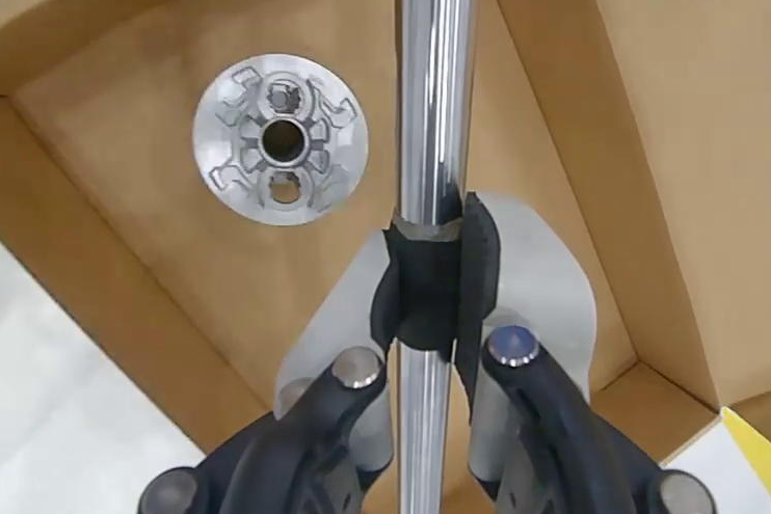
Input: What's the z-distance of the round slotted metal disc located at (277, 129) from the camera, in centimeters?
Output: Looks like 17.4 centimeters.
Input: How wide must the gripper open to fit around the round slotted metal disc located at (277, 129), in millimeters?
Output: Probably around 59 millimeters.
